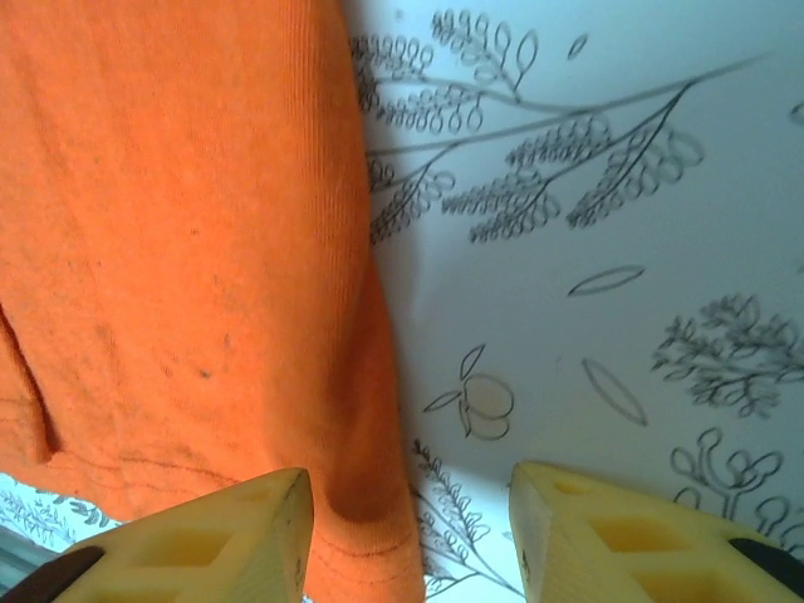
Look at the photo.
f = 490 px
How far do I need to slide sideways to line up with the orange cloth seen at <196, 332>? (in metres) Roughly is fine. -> left 0.05
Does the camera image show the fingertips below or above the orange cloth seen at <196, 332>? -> below
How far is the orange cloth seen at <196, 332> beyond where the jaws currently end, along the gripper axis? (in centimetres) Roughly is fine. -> 3
